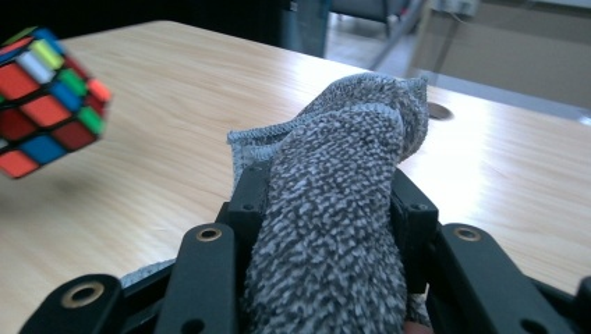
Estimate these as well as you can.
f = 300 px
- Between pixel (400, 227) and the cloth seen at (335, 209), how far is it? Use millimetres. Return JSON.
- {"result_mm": 20}
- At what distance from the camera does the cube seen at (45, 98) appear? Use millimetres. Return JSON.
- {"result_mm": 161}
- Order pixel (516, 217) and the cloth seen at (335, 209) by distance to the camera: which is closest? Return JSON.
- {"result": "cloth seen at (335, 209)"}
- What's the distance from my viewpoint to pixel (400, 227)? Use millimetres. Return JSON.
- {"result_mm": 76}
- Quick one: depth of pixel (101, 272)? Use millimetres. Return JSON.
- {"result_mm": 174}
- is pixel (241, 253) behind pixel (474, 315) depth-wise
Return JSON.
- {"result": true}
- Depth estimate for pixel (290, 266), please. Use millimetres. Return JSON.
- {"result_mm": 62}
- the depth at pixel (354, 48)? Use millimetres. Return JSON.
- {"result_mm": 2586}
